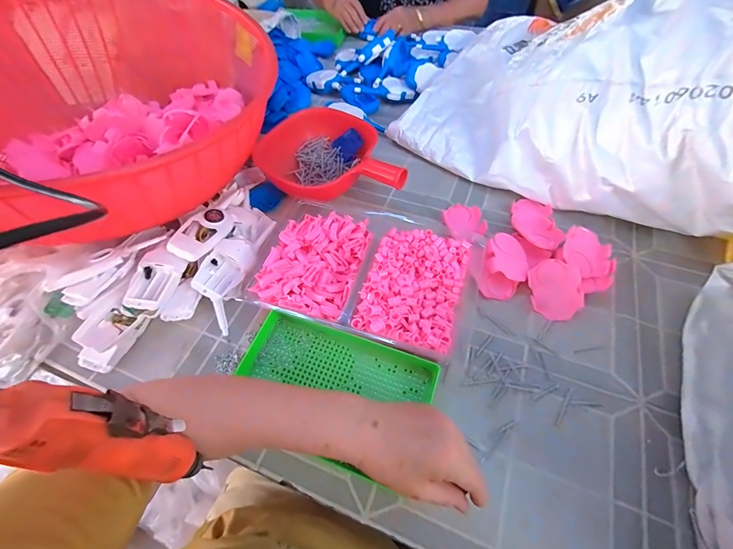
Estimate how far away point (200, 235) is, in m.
0.48
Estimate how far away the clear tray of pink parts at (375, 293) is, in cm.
47.4
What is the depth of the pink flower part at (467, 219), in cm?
56.0
